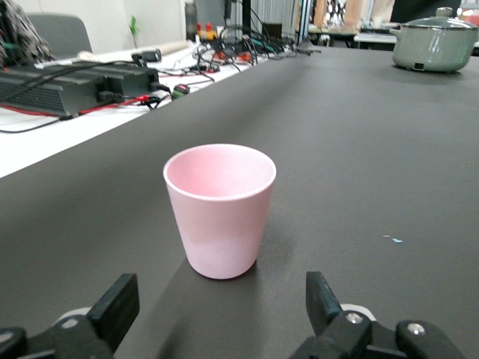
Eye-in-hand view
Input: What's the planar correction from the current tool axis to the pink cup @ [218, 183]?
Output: 0.8 cm left, then 5.5 cm up
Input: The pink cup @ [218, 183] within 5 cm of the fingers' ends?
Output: no
